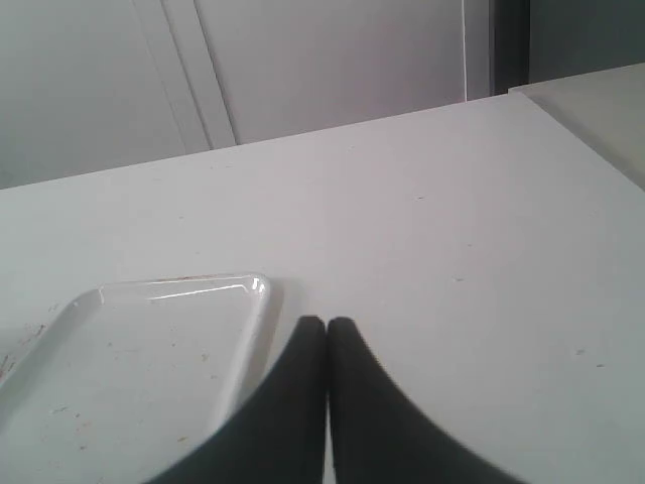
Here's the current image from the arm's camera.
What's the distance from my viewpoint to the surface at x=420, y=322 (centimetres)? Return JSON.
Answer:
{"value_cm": 38.3}
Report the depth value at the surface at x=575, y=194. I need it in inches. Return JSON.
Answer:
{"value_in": 19.7}
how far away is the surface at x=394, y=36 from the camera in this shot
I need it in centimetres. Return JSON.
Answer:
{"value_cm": 108.8}
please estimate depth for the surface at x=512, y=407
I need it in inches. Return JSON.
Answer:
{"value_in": 12.1}
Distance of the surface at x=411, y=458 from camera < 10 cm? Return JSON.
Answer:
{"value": true}
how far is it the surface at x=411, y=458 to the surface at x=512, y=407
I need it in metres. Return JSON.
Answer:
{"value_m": 0.283}
